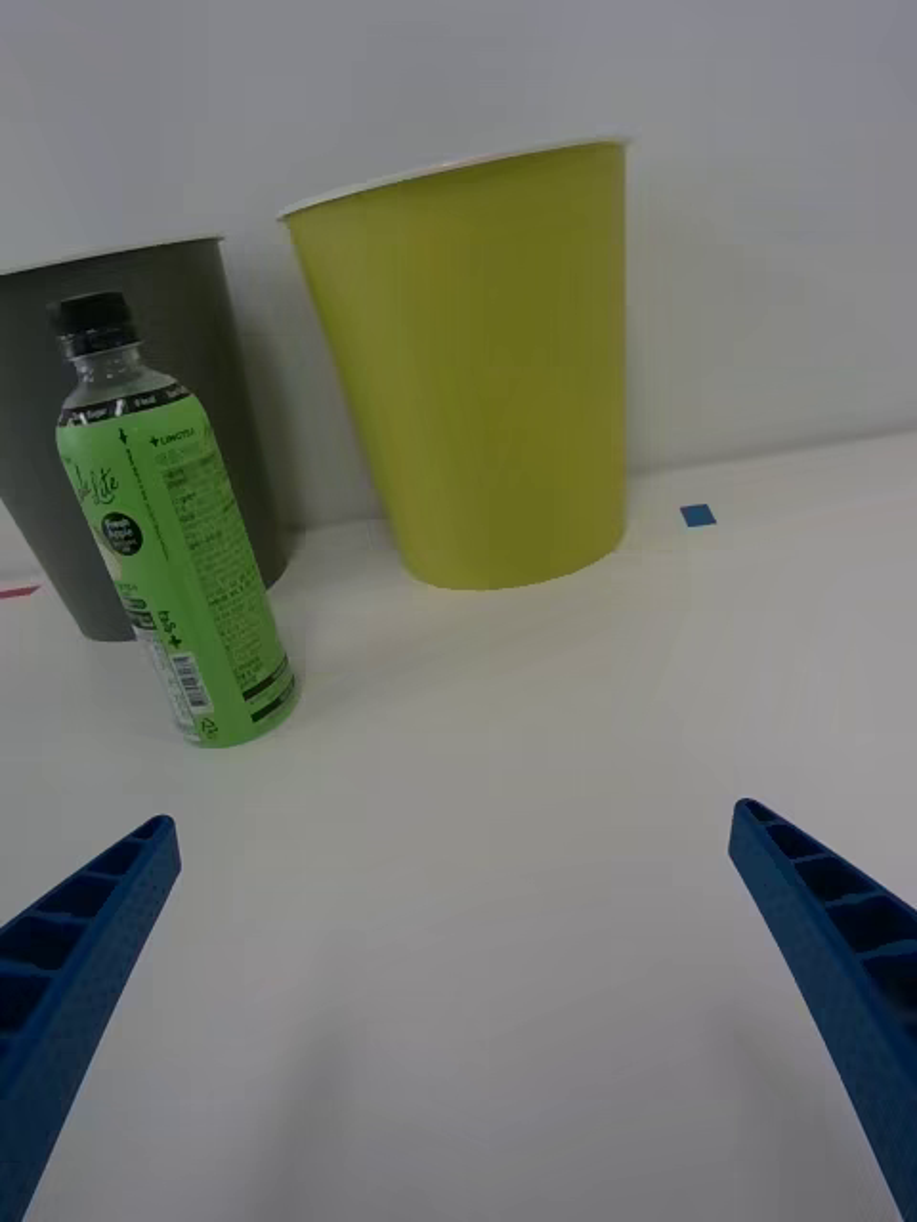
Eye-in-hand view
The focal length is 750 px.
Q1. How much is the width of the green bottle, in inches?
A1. 2.4 in

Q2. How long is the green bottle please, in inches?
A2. 8.1 in

